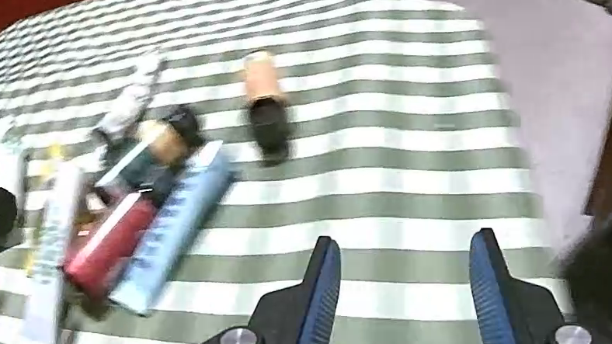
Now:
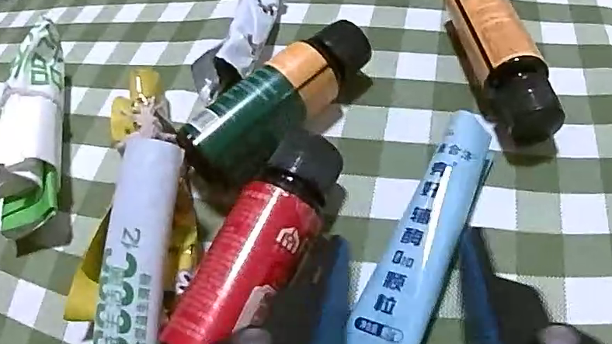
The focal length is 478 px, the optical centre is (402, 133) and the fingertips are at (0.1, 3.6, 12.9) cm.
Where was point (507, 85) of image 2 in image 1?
[253, 118]
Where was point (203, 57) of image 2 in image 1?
[95, 131]
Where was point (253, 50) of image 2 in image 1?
[123, 125]
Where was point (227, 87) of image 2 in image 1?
[113, 152]
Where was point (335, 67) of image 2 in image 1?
[179, 132]
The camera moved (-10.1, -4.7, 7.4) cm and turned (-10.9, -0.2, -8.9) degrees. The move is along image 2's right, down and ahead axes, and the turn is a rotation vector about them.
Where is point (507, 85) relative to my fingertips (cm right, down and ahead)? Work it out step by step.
Match in image 1: (253, 118)
Lens distortion: small
Without the rotation = (253, 118) rotated by (10.9, 0.2, 8.9) degrees = (262, 2)
Parallax in x = 262 - 507 = -245 px
Pixels from centre = 262 - 402 = -140 px
Depth = (focal length * move right - pixels from centre * move ahead) / parallax = (478 * (-10.1) - (-140) * 7.4) / (-245) = (-4827.8 - (-1036)) / (-245) = -3791.8 / (-245) = 15.5 cm
Right of the camera = (x - centre x) * depth / focal length = (507 - 402) * 15.5 / 478 = 3.4 cm
Down from the camera = (y - centre y) * depth / focal length = (85 - 133) * 15.5 / 478 = -1.6 cm
From the fingertips = (right, down, depth) - fingertips = (3.4, -1.6, 15.5) - (0.1, 3.6, 12.9) = (3.3, -5.2, 2.6) cm
Between the fingers? no
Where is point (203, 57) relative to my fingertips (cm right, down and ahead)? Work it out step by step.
Match in image 1: (95, 131)
Lens distortion: too large to triangulate
Depth ~ 15.1 cm
Right of the camera ~ -6.8 cm
Down from the camera ~ -2.6 cm
From the fingertips = (right, down, depth) - fingertips = (-6.8, -2.6, 15.1) - (0.1, 3.6, 12.9) = (-6.9, -6.2, 2.2) cm
Between the fingers? no
